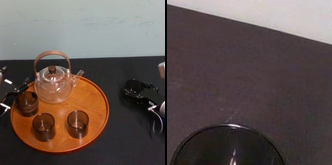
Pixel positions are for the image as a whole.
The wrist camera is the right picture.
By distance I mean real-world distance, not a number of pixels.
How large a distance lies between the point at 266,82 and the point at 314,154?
9.0 centimetres

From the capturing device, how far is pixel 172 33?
1.226ft

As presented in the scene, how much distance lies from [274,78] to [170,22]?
0.158 m

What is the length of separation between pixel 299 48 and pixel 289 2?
0.174 feet

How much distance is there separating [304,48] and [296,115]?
105 millimetres

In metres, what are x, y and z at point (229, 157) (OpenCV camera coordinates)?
(-0.013, 0.048, 0.206)

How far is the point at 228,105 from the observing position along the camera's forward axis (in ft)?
0.960

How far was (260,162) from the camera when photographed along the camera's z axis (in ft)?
0.646

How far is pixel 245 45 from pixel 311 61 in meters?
0.075

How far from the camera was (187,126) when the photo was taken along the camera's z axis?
26.9 cm

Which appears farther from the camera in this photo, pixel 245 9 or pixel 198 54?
pixel 245 9

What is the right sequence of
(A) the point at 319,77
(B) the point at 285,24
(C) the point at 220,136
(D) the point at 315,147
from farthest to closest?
(B) the point at 285,24, (A) the point at 319,77, (D) the point at 315,147, (C) the point at 220,136

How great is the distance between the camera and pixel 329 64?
35.1cm

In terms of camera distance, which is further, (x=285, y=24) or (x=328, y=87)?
(x=285, y=24)

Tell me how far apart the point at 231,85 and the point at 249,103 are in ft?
0.096

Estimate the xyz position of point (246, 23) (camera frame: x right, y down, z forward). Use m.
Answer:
(-0.004, -0.075, 0.401)

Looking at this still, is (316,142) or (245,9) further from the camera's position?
(245,9)

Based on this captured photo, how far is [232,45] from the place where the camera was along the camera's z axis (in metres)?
0.364

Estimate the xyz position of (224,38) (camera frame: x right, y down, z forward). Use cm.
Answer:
(-3.0, -5.2, 37.4)

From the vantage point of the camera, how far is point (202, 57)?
0.344m

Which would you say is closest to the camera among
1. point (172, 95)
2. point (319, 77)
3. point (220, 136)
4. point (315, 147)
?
point (220, 136)

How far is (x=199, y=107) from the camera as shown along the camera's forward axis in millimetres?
288

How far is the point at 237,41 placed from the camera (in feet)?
1.214
